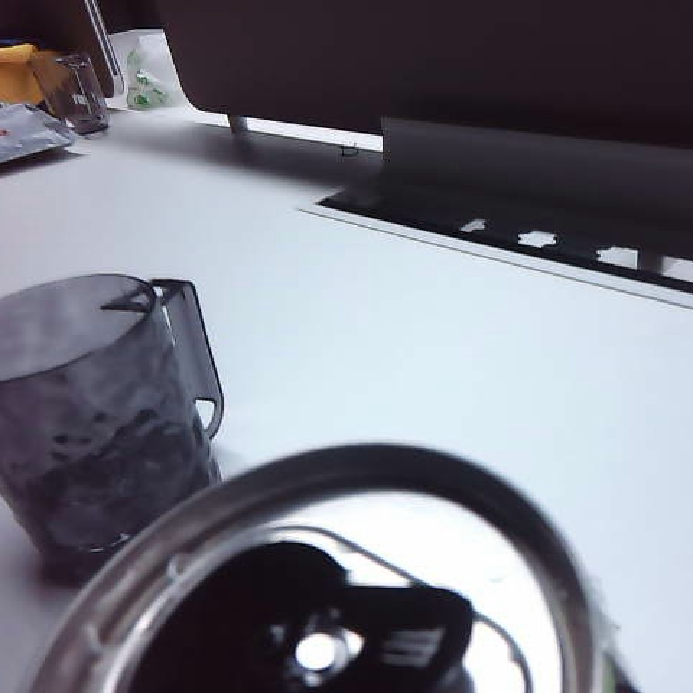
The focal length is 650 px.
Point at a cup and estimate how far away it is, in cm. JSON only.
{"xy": [96, 368], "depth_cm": 21.2}
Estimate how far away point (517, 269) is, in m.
0.445
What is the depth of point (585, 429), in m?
0.300
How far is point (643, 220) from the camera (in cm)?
48.0
